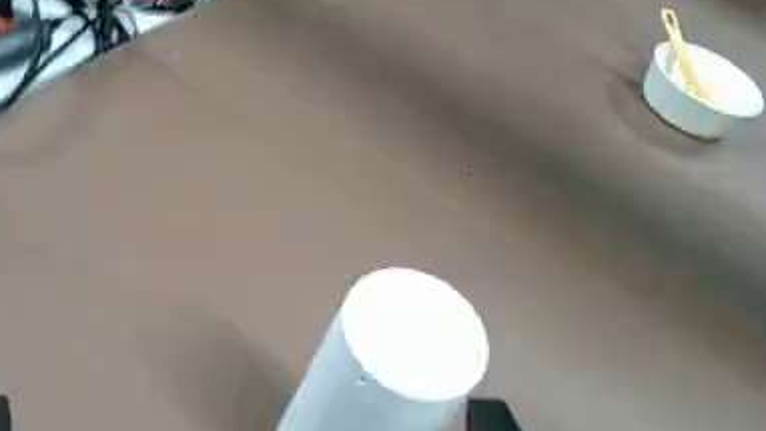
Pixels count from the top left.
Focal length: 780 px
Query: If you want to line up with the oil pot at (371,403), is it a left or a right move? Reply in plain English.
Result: Going by the photo, right.
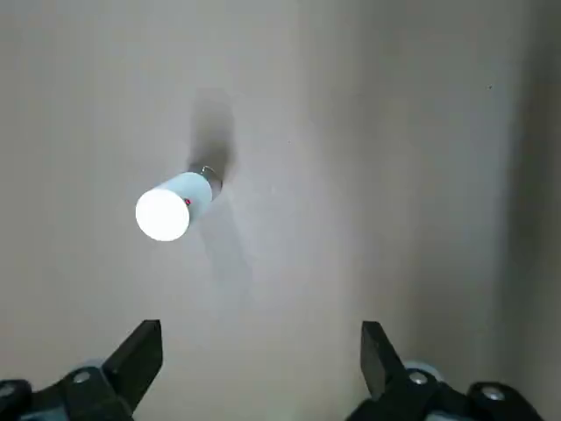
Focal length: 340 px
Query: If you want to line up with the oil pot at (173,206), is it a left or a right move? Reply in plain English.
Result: Going by the photo, left.
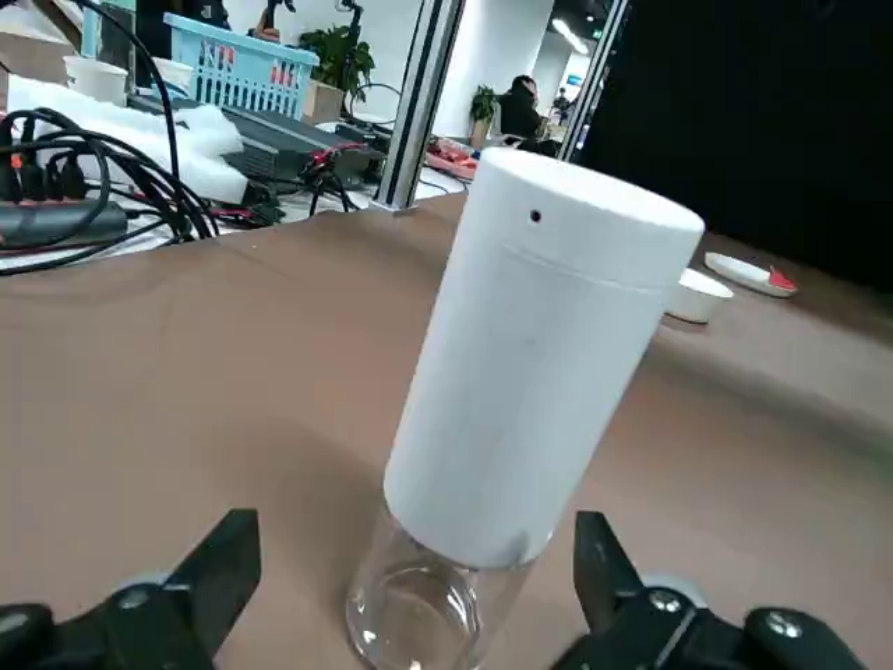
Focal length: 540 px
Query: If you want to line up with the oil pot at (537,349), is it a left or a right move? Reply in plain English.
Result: Going by the photo, right.
